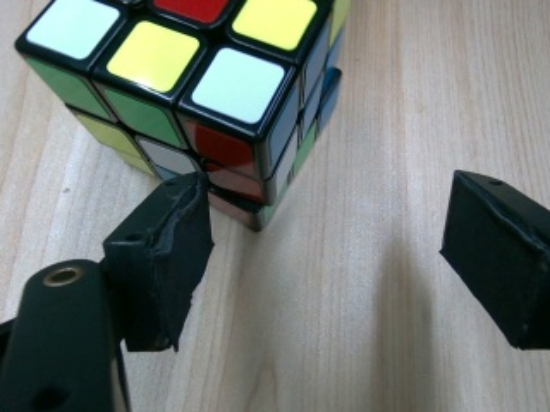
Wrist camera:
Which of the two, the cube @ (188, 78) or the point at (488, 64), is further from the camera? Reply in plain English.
The point at (488, 64) is further away.

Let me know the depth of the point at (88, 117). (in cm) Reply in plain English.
Approximately 8.9 cm.

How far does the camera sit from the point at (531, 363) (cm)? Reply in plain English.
Somewhere near 10.3 cm.

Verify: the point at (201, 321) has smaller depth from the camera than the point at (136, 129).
no

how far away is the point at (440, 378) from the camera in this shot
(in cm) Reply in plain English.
10.3 cm or so.

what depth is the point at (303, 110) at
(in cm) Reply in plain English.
About 8.5 cm.

